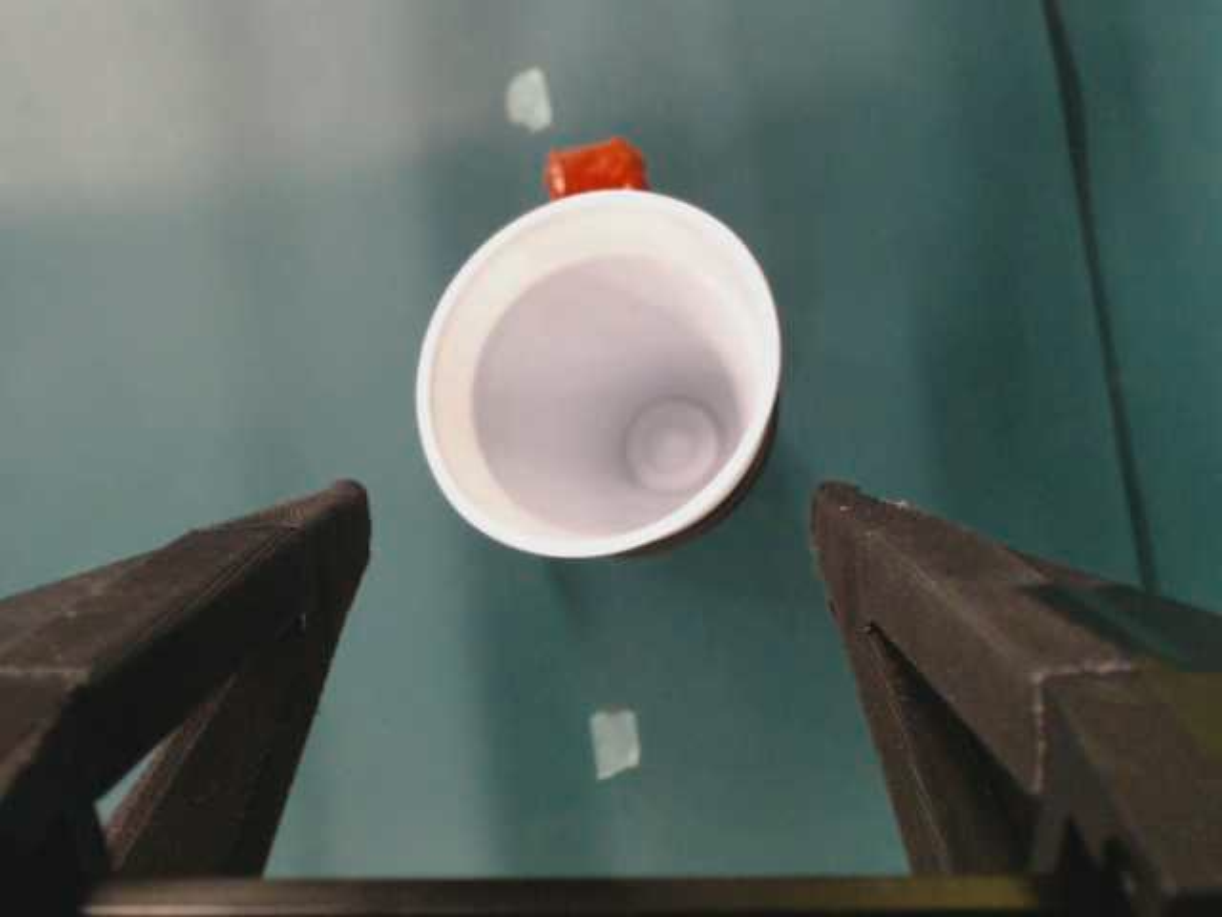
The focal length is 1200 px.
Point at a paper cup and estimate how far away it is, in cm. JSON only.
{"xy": [602, 373], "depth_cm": 29.9}
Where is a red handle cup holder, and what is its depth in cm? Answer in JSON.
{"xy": [596, 167], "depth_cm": 26.8}
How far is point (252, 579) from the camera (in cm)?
8.9
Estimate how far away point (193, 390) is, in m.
0.332
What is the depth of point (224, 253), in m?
0.334
